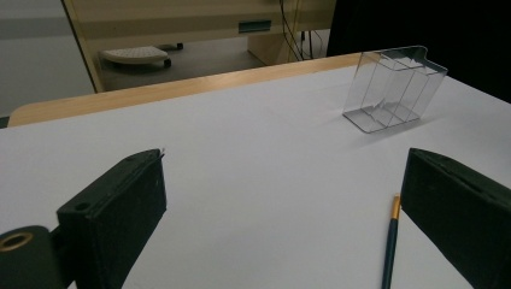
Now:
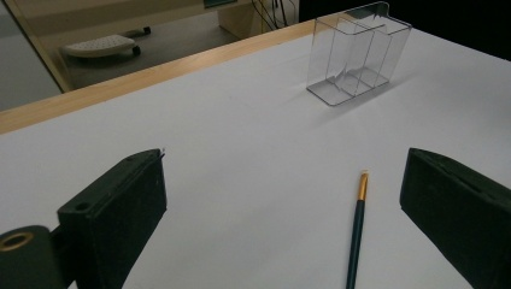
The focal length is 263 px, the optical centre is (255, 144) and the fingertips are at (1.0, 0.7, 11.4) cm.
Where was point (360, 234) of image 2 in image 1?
[394, 249]
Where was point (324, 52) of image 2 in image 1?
[363, 83]
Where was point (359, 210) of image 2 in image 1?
[393, 227]
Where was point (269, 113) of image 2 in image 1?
[306, 132]
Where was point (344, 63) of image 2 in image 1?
[382, 95]
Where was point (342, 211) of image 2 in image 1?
[376, 226]
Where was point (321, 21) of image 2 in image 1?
[366, 54]
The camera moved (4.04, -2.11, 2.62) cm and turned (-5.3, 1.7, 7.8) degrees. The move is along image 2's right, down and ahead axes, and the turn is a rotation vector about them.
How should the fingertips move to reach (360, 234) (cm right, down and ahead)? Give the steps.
Same point in image 1: (394, 249)
Lens distortion: small
With the camera's turn undone = (394, 249) rotated by (5.3, -1.7, -7.8) degrees = (391, 202)
Shift in y = 202 - 234 = -32 px
Pixels from centre = 202 - 144 = 58 px
Depth = (focal length · move down - pixels from centre · move ahead) / shift = (263 · (-2.11) - 58 · 2.62) / (-32) = (-554.93 - 151.96) / (-32) = -706.89 / (-32) = 22.1 cm
Right of the camera = (x - centre x) · depth / focal length = (360 - 255) · 22.1 / 263 = 8.8 cm
Down from the camera = (y - centre y) · depth / focal length = (234 - 144) · 22.1 / 263 = 7.6 cm
From the fingertips = (right, down, depth) - fingertips = (8.8, 7.6, 22.1) - (1.0, 0.7, 11.4) = (7.8, 6.9, 10.7) cm
Between the fingers? no
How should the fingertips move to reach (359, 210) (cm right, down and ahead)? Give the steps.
Same point in image 1: (393, 227)
Lens distortion: small
With the camera's turn undone = (393, 227) rotated by (5.3, -1.7, -7.8) degrees = (388, 182)
Shift in x = 388 - 359 = 29 px
Pixels from centre = 388 - 255 = 133 px
Depth = (focal length · move right - pixels from centre · move ahead) / shift = (263 · 4.04 - 133 · 2.62) / 29 = (1062.52 - 348.46) / 29 = 714.06 / 29 = 24.6 cm
Right of the camera = (x - centre x) · depth / focal length = (359 - 255) · 24.6 / 263 = 9.7 cm
Down from the camera = (y - centre y) · depth / focal length = (210 - 144) · 24.6 / 263 = 6.2 cm
From the fingertips = (right, down, depth) - fingertips = (9.7, 6.2, 24.6) - (1.0, 0.7, 11.4) = (8.7, 5.5, 13.2) cm
Between the fingers? no
